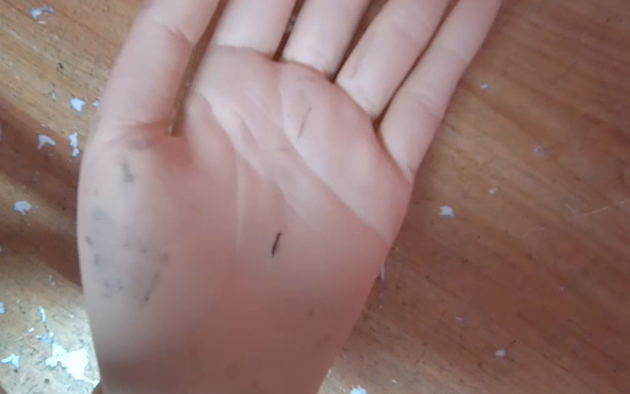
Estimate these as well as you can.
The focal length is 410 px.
Q: Depth estimate for point column 341, row 371, please.
A: ~14.4 cm
Q: Depth estimate for point column 276, row 132, please.
A: ~11.3 cm
Q: Depth estimate for point column 144, row 98, please.
A: ~10.0 cm
Q: Depth estimate for point column 478, row 2, please.
A: ~13.9 cm
